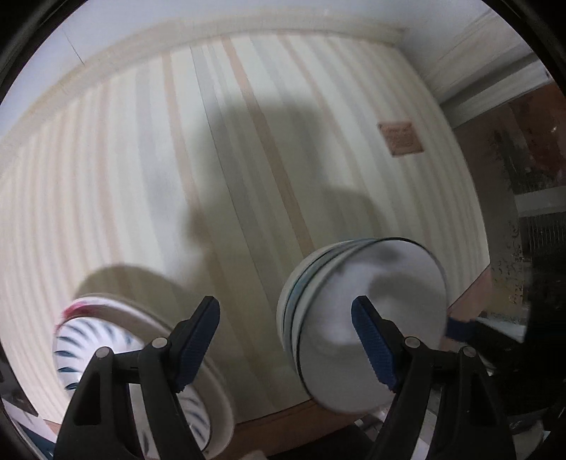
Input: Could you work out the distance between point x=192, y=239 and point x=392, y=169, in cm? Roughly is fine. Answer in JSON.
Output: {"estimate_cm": 23}
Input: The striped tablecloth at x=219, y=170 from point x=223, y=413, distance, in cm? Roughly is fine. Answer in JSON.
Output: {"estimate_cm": 22}
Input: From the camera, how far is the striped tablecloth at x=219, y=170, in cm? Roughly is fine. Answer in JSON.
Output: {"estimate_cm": 18}
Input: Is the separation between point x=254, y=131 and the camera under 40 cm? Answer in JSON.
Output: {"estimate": true}
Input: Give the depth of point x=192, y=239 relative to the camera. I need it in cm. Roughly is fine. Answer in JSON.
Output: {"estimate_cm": 18}
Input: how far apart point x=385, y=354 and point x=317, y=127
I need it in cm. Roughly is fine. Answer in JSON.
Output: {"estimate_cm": 21}
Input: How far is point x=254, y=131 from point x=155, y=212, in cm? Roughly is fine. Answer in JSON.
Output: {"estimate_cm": 12}
